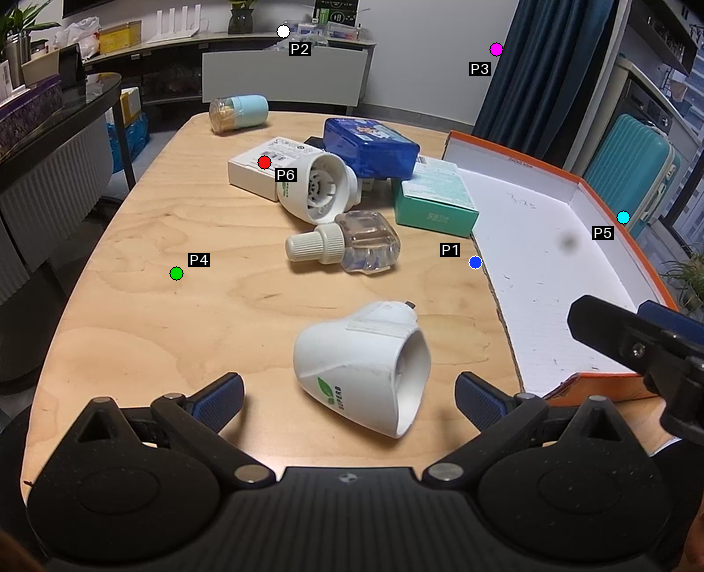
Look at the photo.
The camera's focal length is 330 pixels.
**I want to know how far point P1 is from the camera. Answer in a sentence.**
Point P1 sits about 25.5 centimeters away.

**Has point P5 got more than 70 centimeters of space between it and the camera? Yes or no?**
Yes.

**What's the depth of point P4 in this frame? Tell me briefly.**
20.0 centimeters.

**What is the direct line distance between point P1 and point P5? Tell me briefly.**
Estimated: 132.2 centimeters.

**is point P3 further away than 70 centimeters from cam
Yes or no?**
Yes.

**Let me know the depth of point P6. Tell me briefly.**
Approximately 26.0 centimeters.

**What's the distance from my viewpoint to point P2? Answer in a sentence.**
It's about 91.9 centimeters away.

